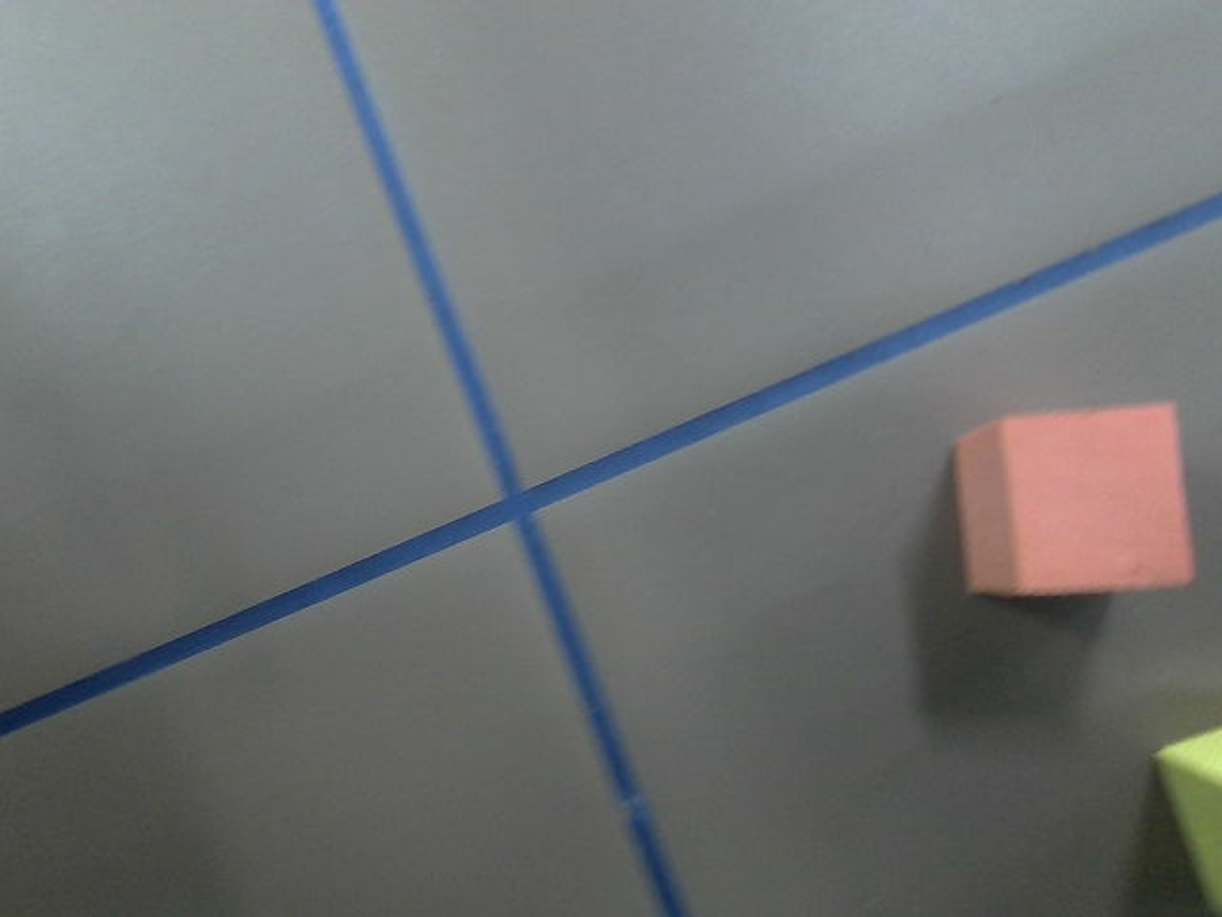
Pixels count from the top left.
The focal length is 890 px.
1. Where in the image can you see the orange block?
(1074,497)
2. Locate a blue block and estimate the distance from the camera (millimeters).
I can't answer that: there isn't a blue block in the photo.
